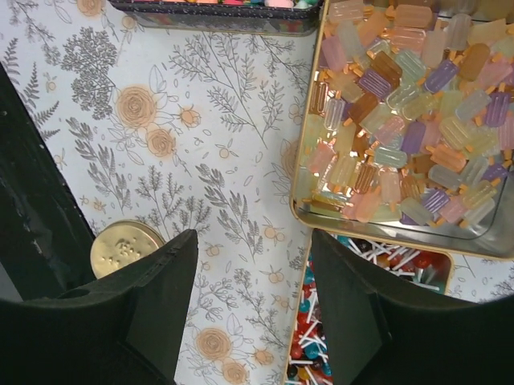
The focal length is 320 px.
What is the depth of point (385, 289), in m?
0.08
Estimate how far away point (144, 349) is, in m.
0.08
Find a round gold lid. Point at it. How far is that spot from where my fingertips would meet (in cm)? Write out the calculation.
Where the fingertips would meet: at (254, 236), depth ≈ 14.9 cm
Round gold lid: at (124, 249), depth ≈ 32.3 cm
Ahead = object depth - fingertip depth = 32.3 - 14.9 = 17.4 cm
Right of the fingertips ≈ -13.5 cm
Down from the fingertips ≈ 3.6 cm
Distance = √(ahead² + right² + down²) = √(17.4² + (-13.5)² + 3.6²) = 22.3 cm
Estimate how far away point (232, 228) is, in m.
0.32
